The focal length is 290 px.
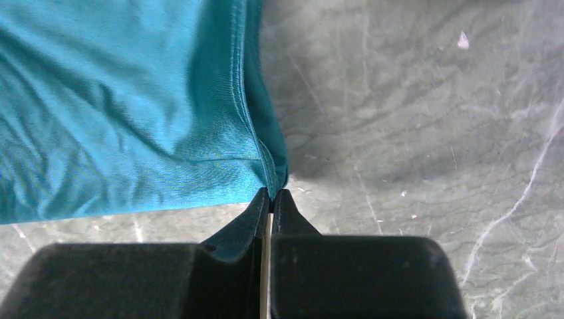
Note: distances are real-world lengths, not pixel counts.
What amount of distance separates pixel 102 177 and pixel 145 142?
5.1 centimetres

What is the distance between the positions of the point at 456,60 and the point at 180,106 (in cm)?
13.8

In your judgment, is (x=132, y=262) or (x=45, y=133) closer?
(x=132, y=262)

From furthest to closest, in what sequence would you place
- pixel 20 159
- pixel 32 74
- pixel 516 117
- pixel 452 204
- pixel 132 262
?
pixel 20 159 → pixel 32 74 → pixel 452 204 → pixel 516 117 → pixel 132 262

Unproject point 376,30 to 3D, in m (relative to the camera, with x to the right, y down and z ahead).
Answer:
(0.039, -0.056, 0.126)

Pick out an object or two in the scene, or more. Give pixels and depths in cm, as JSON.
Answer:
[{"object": "napkin", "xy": [133, 100], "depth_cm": 16.5}]

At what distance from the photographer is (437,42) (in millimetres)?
122

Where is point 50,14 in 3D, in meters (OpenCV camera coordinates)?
(-0.126, -0.077, 0.153)

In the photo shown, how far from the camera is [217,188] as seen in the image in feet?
0.582

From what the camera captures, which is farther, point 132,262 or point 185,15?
point 185,15

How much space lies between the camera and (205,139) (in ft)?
0.541

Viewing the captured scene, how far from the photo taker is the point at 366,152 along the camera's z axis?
148 mm

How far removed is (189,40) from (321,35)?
0.065 metres

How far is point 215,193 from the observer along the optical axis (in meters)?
0.179

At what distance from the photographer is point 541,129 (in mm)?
127

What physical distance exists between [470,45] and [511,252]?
111 millimetres

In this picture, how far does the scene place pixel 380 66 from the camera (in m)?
0.131

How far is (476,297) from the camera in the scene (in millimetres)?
168
